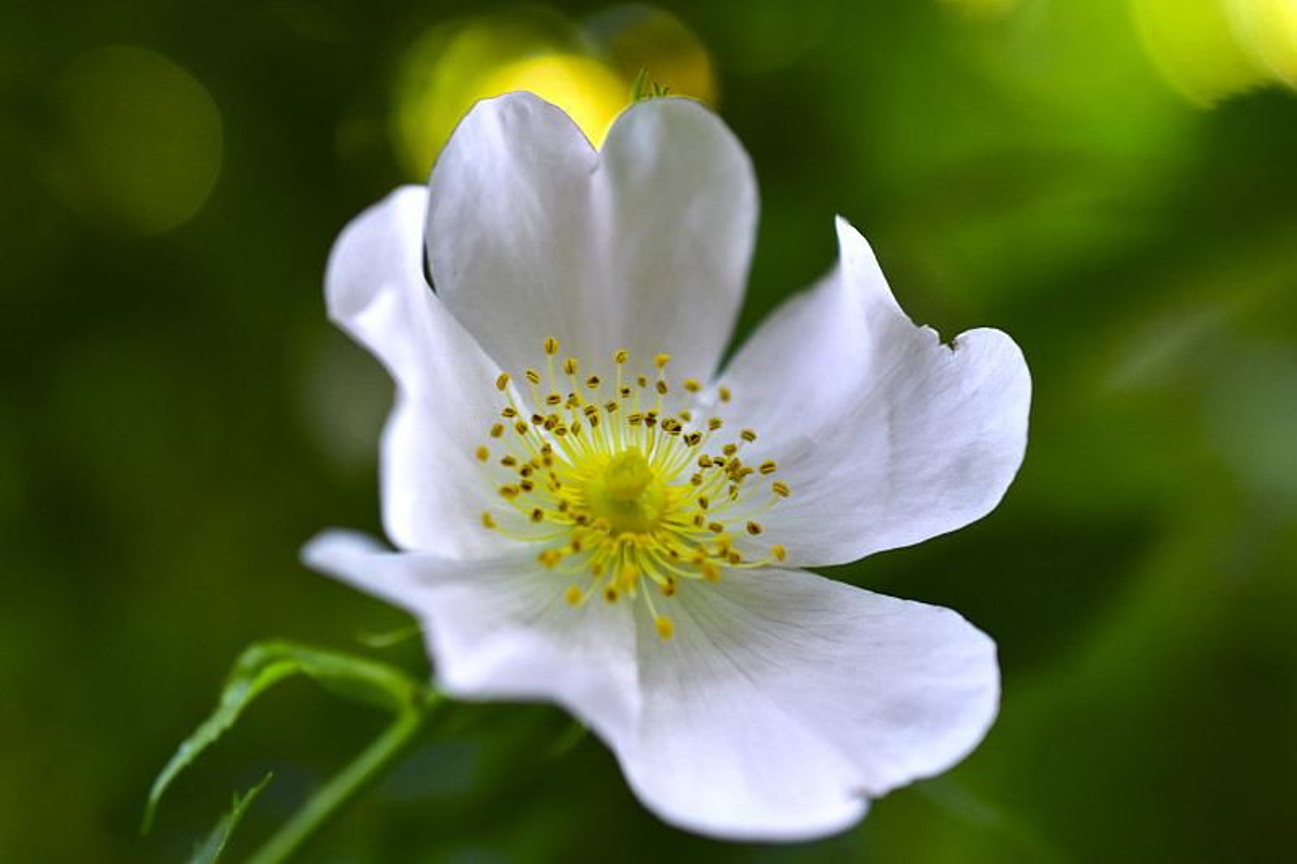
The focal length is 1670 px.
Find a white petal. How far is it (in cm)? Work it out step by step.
Location: (801, 704)
Edges: (613, 743), (996, 665)
Size in pixels = sqrt((996 - 613)^2 + (743 - 665)^2) = 391 px
Actual size: about 2.2 cm
Distance = focal length * actual size / size in pixels = 1670 * 2.2 / 391 = 9.4 cm
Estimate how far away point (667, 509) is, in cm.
11.4
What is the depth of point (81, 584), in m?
0.14
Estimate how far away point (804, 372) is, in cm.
11.2
